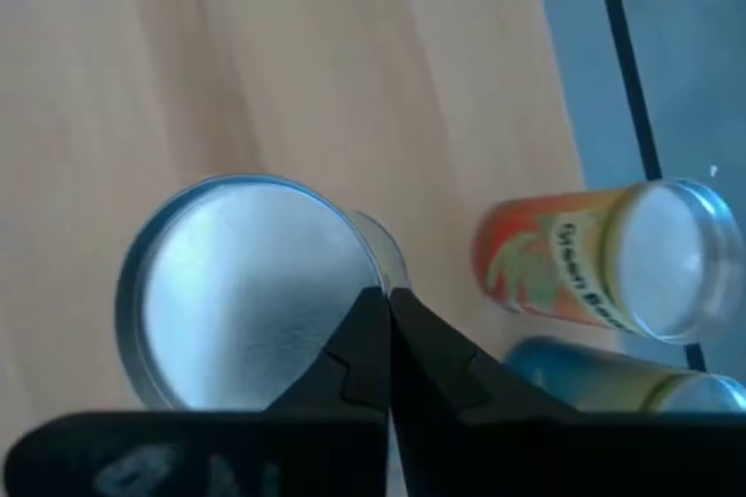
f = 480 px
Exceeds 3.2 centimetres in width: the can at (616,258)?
yes
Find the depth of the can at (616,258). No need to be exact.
The estimated depth of the can at (616,258) from the camera is 19 centimetres.
